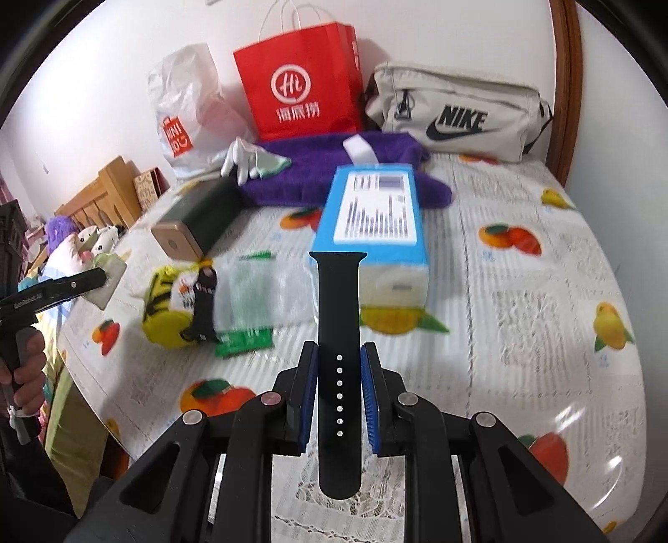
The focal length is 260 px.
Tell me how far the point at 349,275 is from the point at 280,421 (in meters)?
0.08

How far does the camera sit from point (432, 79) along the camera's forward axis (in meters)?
0.33

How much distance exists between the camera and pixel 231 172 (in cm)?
41.7

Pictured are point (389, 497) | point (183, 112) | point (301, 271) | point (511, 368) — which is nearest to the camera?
point (389, 497)

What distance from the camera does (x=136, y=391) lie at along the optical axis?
189mm

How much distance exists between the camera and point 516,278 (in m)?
0.21

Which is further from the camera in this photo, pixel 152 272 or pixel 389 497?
pixel 152 272

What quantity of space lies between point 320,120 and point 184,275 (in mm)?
398

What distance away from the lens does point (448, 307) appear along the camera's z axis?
209mm

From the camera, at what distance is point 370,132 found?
1.396ft

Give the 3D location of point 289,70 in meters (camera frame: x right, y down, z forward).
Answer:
(-0.098, -0.412, 0.363)

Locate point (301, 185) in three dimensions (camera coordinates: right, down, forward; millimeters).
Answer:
(-50, -130, 319)

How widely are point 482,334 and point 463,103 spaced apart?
40.3 centimetres

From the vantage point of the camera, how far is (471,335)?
0.614 feet

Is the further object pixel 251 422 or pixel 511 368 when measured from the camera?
pixel 511 368

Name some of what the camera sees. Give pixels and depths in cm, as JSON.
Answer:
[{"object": "black watch strap", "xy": [339, 334], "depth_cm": 11.6}]

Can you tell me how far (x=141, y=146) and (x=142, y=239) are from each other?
0.63 meters

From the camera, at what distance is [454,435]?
0.06m
